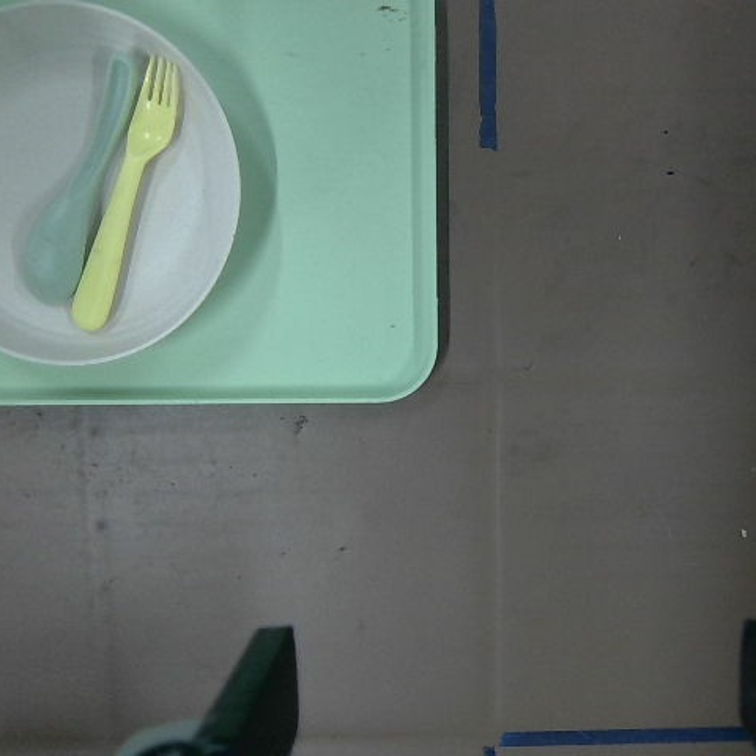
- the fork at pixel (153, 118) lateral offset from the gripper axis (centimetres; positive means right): -18.7
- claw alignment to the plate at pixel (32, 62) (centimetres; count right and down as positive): -25.7, -21.4
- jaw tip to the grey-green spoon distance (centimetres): 38.7
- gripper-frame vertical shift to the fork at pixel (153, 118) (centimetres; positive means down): -18.1
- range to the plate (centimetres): 41.3
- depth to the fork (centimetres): 41.3
